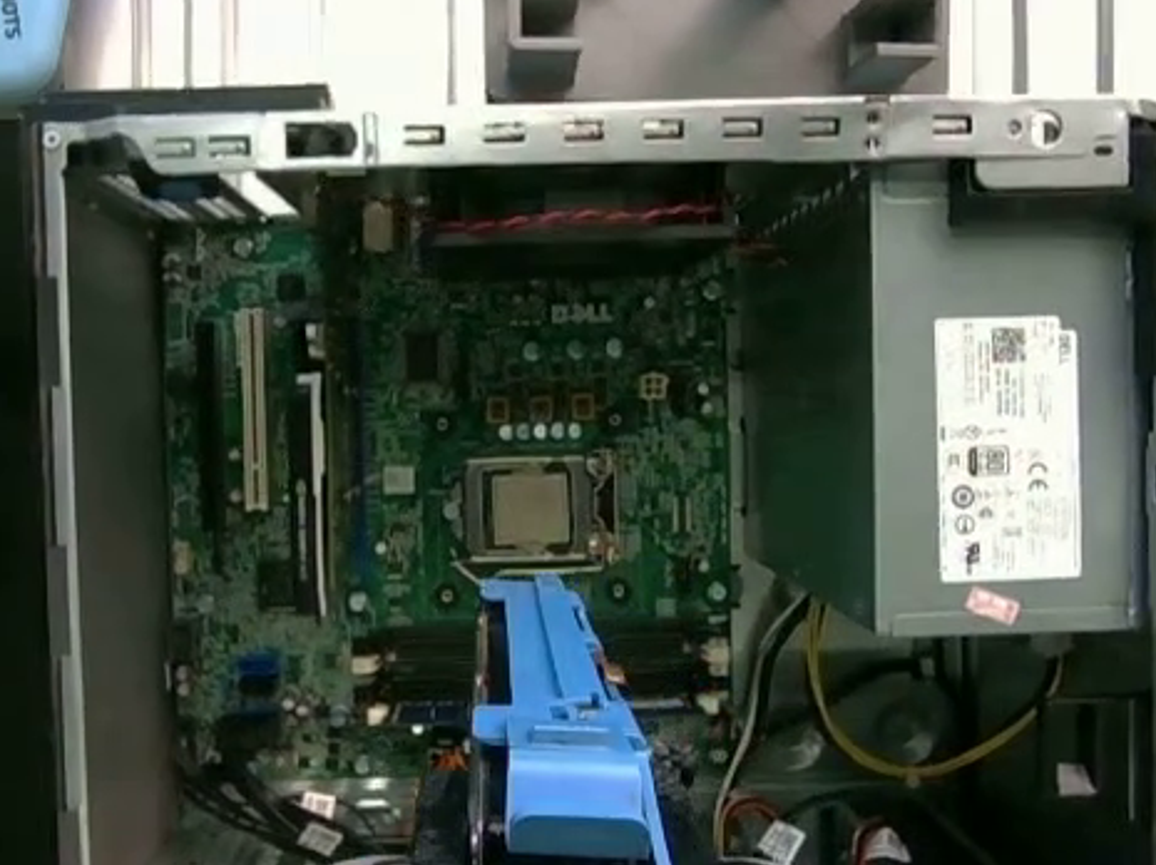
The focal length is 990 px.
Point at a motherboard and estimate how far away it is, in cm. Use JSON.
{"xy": [403, 431], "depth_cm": 42.8}
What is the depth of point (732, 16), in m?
0.43
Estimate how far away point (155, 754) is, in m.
0.41
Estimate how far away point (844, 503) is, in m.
0.32
